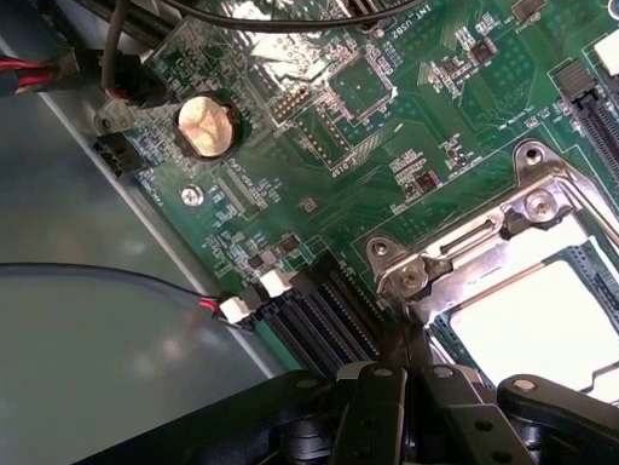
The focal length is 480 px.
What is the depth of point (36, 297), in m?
0.130
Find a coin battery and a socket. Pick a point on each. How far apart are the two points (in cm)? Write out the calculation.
Coin battery: pixel (206, 125), depth ≈ 15.6 cm
Socket: pixel (531, 205), depth ≈ 13.7 cm
Offset in the image plane ≈ 10.4 cm
Depth offset = 15.6 − 13.7 = 1.9 cm
Total distance = √(offset in the image plane² + depth offset²) = √(10.4² + 1.9²) = 10.6 cm
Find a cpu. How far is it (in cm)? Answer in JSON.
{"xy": [542, 321], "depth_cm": 14.6}
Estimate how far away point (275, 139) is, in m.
0.157
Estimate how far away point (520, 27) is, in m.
0.128
